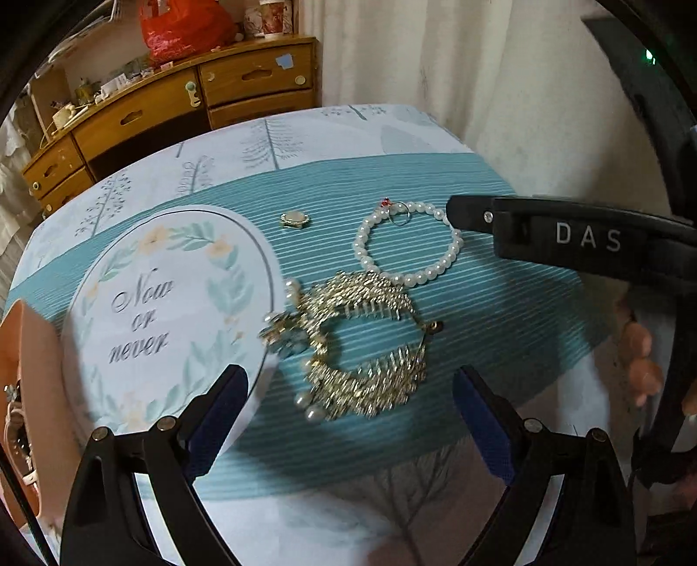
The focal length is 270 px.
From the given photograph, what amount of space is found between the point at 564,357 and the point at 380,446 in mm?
136

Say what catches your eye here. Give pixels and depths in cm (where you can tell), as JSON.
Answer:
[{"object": "white pearl bracelet", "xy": [408, 244]}, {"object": "small gold brooch", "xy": [295, 220], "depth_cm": 17.4}, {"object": "orange tray", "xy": [27, 370]}]

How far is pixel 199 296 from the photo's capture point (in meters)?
0.147

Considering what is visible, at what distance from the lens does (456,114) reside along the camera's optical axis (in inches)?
11.98

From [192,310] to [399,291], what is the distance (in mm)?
122

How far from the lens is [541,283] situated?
16.2cm

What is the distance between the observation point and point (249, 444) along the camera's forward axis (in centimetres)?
10.8

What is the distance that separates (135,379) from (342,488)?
0.131 m

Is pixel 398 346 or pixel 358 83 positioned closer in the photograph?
pixel 398 346

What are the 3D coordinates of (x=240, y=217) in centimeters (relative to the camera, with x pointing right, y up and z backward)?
(-7.9, 5.8, -18.1)

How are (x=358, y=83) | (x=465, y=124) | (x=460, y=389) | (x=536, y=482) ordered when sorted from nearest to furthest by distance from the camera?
(x=536, y=482) → (x=460, y=389) → (x=465, y=124) → (x=358, y=83)

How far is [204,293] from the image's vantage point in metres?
0.148

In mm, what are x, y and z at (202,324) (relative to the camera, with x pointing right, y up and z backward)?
(-84, -17, -138)

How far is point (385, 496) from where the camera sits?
0.098 metres

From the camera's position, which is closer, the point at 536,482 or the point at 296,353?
the point at 536,482

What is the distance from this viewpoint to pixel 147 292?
0.147 m

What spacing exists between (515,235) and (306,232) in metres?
0.133

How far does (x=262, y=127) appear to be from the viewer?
25.8 centimetres
